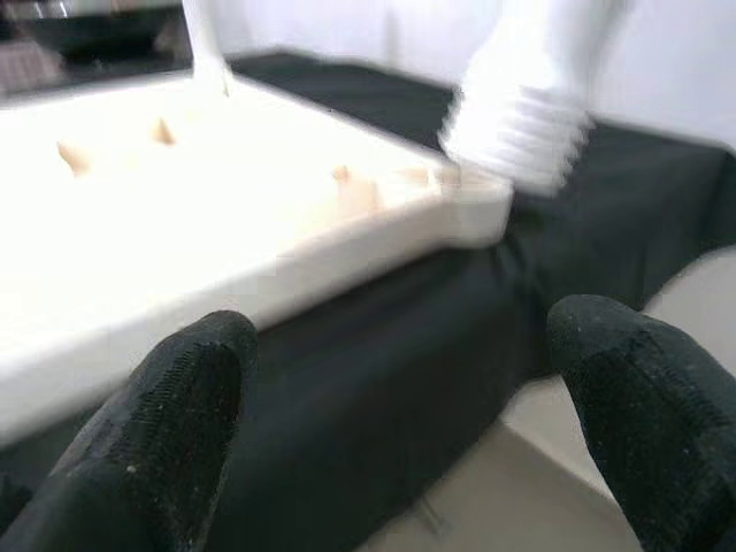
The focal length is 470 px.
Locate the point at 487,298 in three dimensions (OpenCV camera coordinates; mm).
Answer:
(64, 13, 260)

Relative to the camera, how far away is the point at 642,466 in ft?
0.23

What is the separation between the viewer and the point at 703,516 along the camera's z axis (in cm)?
6.0

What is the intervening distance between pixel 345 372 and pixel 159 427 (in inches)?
6.19

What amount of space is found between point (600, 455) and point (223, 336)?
0.228 feet

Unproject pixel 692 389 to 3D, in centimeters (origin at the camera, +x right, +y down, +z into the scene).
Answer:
(4.4, 1.6, 6.4)

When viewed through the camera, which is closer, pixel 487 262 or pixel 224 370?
pixel 224 370

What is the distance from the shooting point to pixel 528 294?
0.27m

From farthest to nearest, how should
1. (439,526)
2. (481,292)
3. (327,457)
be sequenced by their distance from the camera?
(439,526) > (481,292) > (327,457)

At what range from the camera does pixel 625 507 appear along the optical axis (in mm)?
74

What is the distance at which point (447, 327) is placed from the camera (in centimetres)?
24.5

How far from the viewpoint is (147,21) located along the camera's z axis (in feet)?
2.91

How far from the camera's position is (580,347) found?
88 millimetres

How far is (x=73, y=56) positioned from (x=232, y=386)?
1.06 meters

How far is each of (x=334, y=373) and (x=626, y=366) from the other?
0.16 meters

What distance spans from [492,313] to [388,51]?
64.5 cm

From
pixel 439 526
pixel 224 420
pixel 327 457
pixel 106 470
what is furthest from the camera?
pixel 439 526

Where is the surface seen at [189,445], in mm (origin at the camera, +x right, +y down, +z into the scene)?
(-27, 25, 68)

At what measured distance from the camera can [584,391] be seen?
85 mm

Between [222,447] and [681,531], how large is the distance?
2.73 inches

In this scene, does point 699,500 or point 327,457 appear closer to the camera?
point 699,500

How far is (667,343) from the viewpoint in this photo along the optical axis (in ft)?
0.24
